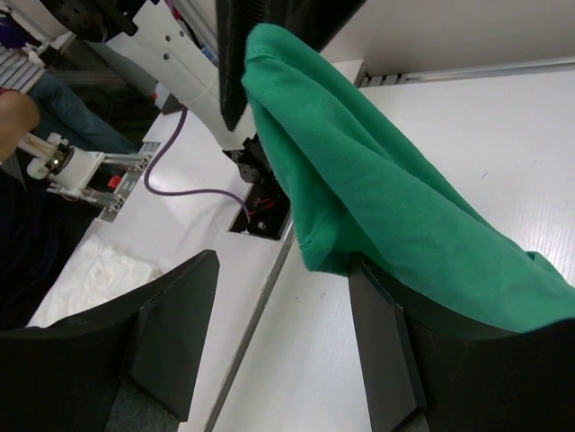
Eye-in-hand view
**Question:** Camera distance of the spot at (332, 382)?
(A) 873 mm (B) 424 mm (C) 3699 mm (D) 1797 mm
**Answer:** (B) 424 mm

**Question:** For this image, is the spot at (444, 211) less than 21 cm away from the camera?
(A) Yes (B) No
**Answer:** (A) Yes

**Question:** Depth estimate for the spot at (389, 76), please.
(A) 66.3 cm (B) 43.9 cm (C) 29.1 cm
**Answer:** (A) 66.3 cm

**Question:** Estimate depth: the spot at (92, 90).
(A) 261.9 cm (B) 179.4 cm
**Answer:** (A) 261.9 cm

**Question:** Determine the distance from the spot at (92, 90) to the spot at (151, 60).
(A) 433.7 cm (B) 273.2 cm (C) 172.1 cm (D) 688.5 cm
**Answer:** (B) 273.2 cm

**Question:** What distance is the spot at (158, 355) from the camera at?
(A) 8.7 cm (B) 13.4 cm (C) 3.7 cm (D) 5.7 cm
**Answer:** (A) 8.7 cm

